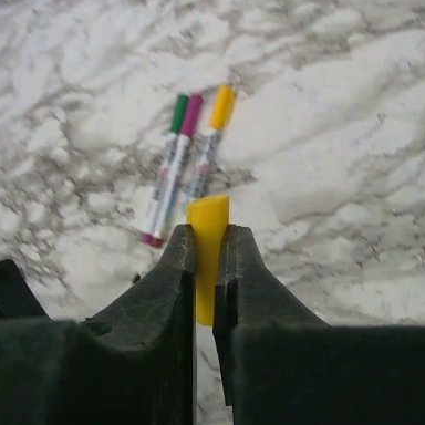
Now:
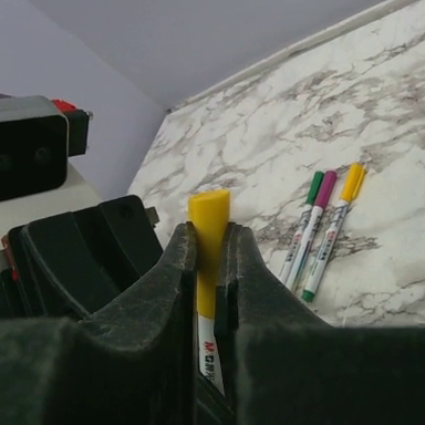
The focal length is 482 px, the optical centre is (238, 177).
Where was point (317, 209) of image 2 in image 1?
[183, 139]
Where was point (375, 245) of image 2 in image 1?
[252, 178]
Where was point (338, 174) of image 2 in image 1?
[204, 97]
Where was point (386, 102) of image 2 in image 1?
[253, 13]
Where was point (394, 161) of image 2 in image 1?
[266, 82]
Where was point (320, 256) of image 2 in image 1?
[192, 192]
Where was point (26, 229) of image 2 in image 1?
moved
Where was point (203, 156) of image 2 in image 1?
[35, 72]
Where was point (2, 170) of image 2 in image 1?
moved
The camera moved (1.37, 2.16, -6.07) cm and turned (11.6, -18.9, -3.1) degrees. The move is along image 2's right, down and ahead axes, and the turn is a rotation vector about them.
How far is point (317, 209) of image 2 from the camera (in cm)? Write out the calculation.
In image 1: (183, 139)
Lens distortion: small
With the camera's turn undone = (183, 139) rotated by (-11.6, 18.9, 3.1) degrees = (344, 239)
Shift in y = 239 - 209 = 30 px
Pixels from centre = 239 - 177 = 62 px
Depth = (focal length * move down - pixels from centre * move ahead) / shift = (482 * 2.16 - 62 * (-6.07)) / 30 = (1041.12 - (-376.34)) / 30 = 1417.46 / 30 = 47.2 cm
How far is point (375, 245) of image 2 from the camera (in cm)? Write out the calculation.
In image 1: (252, 178)
Lens distortion: small
With the camera's turn undone = (252, 178) rotated by (-11.6, 18.9, 3.1) degrees = (419, 287)
Shift in x = 419 - 375 = 44 px
Pixels from centre = 419 - 238 = 181 px
Depth = (focal length * move right - pixels from centre * move ahead) / shift = (482 * 1.37 - 181 * (-6.07)) / 44 = (660.34 - (-1098.67)) / 44 = 1759.01 / 44 = 40.0 cm
